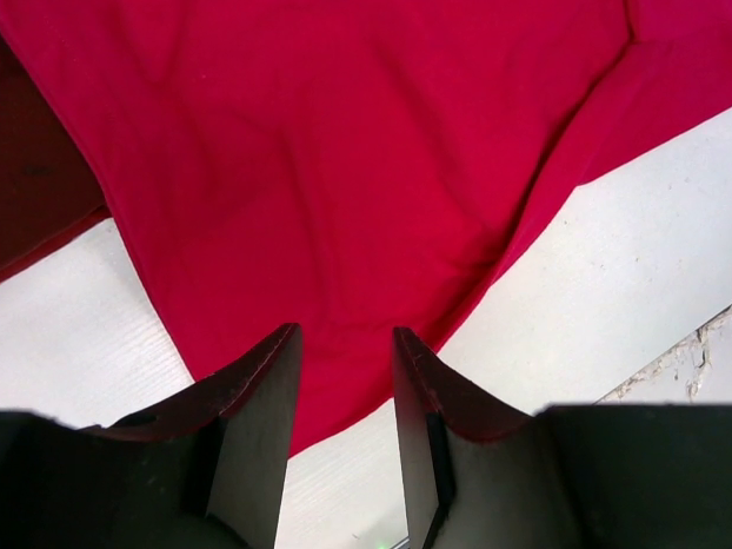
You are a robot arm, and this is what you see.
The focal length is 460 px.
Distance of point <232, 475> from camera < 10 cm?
Yes.
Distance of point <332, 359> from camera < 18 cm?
No.
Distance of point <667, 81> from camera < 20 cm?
No.
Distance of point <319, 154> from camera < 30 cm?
Yes.
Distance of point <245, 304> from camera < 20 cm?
No.
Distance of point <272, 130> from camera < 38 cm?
Yes.
